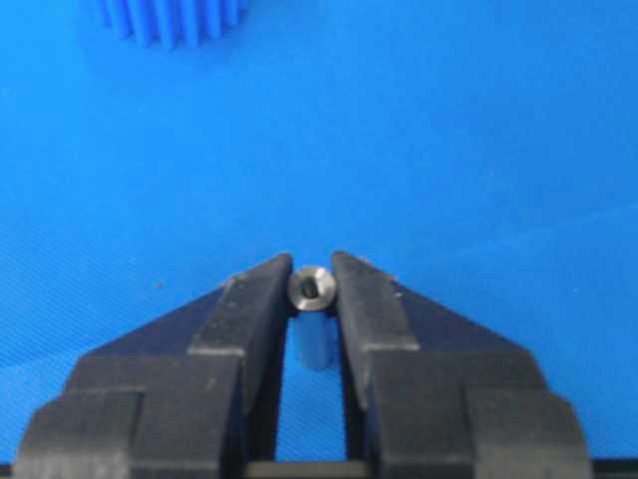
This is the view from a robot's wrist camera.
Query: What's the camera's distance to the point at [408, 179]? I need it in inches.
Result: The range from the camera to the point at [408, 179] is 8.9in.
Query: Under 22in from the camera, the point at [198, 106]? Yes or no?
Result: Yes.
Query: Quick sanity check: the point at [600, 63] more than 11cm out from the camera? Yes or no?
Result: Yes.
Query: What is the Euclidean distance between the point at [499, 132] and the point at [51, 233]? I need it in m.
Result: The real-world distance between the point at [499, 132] and the point at [51, 233] is approximately 0.160m.
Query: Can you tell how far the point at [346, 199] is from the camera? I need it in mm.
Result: The point at [346, 199] sits 220mm from the camera.
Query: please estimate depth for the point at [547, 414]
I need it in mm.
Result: Relative to the camera, the point at [547, 414] sits at a depth of 74mm.
